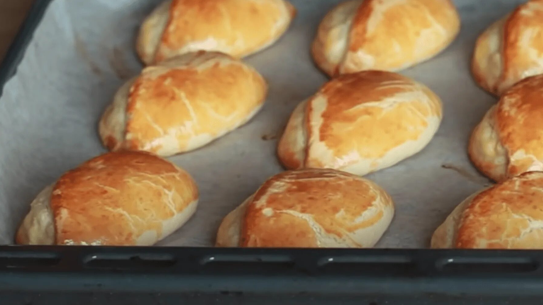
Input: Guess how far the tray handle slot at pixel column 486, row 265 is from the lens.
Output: 70.3 cm
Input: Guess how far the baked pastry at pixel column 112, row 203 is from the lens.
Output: 80.5 cm
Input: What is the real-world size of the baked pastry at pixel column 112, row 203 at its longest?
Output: 10.9 cm
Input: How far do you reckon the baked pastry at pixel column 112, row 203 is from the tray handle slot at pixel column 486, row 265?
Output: 24.1 cm
